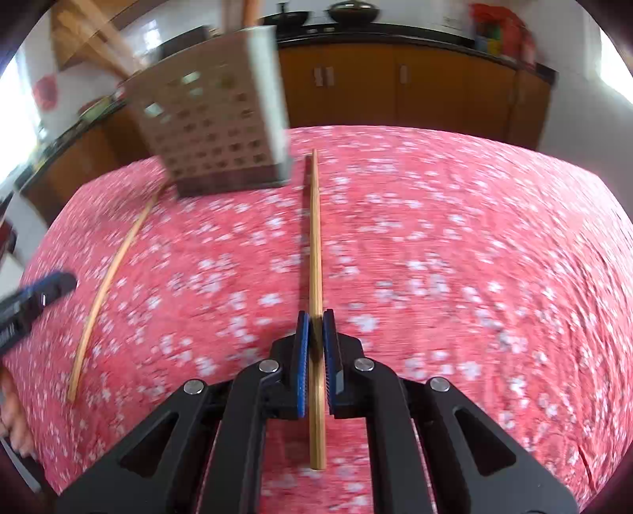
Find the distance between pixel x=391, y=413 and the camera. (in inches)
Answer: about 2.1 in
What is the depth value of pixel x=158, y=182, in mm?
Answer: about 263 mm
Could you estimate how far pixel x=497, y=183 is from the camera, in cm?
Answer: about 19.9 cm
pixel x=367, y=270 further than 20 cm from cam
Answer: no
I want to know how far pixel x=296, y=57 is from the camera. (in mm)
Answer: about 892 mm
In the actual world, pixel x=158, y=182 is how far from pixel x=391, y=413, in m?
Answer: about 0.340 m
